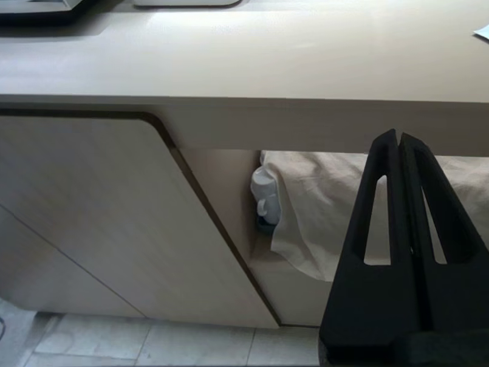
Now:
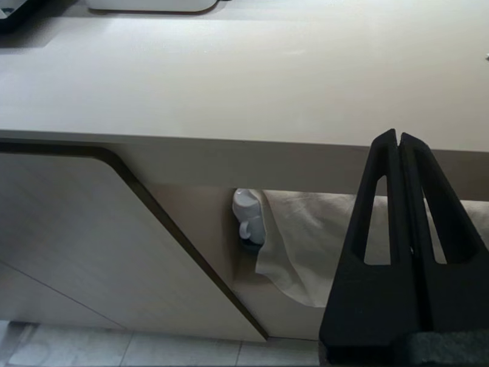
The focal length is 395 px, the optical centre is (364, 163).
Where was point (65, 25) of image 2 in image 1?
[115, 18]
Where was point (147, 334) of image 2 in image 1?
[165, 324]
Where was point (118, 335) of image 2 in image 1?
[138, 325]
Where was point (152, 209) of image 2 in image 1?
[185, 172]
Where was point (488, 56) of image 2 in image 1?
[474, 33]
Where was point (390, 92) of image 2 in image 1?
[391, 61]
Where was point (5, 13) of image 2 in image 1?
[70, 5]
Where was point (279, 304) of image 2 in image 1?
[292, 282]
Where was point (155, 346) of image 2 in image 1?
[173, 334]
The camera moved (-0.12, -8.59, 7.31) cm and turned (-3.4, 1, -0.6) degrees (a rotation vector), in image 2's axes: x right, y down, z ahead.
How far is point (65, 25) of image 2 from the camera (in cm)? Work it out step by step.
Same point in image 1: (115, 18)
Lens distortion: small
Without the rotation = (115, 18) rotated by (3.4, -1, 0.6) degrees = (101, -14)
Disparity in y = -14 - 25 = -39 px
Pixels from centre = -14 - 163 = -177 px
Depth = (focal length × move down - pixels from centre × move ahead) / disparity = (395 × (-8.59) - (-177) × 7.31) / (-39) = (-3393.05 - (-1293.87)) / (-39) = -2099.18 / (-39) = 53.8 cm
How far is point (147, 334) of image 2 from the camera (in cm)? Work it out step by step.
Same point in image 1: (165, 324)
Lens distortion: small
Without the rotation = (165, 324) rotated by (3.4, -1, 0.6) degrees = (159, 296)
Disparity in y = 296 - 334 = -38 px
Pixels from centre = 296 - 163 = 133 px
Depth = (focal length × move down - pixels from centre × move ahead) / disparity = (395 × (-8.59) - 133 × 7.31) / (-38) = (-3393.05 - 972.23) / (-38) = -4365.28 / (-38) = 114.9 cm
